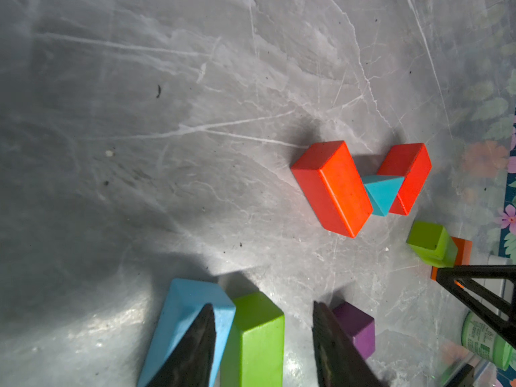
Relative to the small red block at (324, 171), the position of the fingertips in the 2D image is lower.
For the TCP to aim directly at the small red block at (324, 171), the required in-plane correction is 3cm right and 3cm up.
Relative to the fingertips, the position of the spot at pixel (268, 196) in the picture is higher.
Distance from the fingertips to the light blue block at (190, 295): 4cm.
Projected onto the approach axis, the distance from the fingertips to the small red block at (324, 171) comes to 7cm.
